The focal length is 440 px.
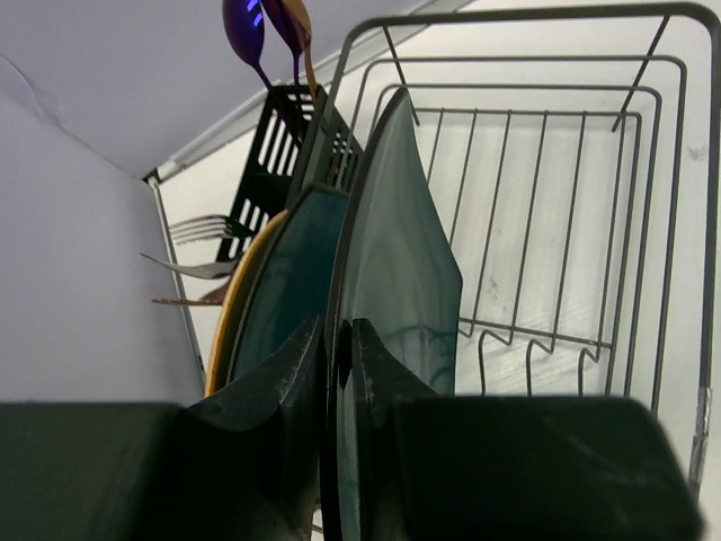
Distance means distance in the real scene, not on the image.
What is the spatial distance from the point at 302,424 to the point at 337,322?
0.141 ft

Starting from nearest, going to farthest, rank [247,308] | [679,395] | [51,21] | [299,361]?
[299,361]
[247,308]
[679,395]
[51,21]

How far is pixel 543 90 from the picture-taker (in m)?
0.402

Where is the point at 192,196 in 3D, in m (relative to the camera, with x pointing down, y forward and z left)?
(-0.094, 0.510, 0.190)

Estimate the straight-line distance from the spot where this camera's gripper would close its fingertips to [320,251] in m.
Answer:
0.095

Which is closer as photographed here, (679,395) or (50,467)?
(50,467)

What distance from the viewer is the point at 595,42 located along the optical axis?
0.399 metres

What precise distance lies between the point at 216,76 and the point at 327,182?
22.5 cm

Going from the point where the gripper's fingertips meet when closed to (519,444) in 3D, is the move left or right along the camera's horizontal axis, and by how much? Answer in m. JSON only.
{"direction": "right", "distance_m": 0.017}

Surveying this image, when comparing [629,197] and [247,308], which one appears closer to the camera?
[247,308]

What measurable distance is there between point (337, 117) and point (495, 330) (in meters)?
0.215

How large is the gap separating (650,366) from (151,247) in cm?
50.3

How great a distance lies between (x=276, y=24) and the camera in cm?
29.3

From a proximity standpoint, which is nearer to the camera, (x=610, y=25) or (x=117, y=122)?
(x=610, y=25)

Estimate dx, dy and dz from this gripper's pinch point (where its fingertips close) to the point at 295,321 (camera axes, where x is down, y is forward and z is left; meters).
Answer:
(0.006, 0.081, 0.026)

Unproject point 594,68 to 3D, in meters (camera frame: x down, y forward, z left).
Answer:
(-0.188, 0.392, -0.215)

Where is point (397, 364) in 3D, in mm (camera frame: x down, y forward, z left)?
(20, 101, -10)

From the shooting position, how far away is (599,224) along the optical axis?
14.04 inches

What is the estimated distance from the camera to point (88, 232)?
1.410ft

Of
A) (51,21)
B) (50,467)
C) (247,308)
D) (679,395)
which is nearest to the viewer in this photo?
(50,467)

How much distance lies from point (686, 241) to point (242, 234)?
0.335 meters

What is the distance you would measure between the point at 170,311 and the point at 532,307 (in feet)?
1.230

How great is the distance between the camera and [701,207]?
1.102 feet

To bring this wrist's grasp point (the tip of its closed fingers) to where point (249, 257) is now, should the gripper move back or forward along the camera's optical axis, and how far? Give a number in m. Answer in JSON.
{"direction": "forward", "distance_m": 0.069}

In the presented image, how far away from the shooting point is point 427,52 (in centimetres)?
45.5

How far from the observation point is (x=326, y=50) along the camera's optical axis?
1.620 feet

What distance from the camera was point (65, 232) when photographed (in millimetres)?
403
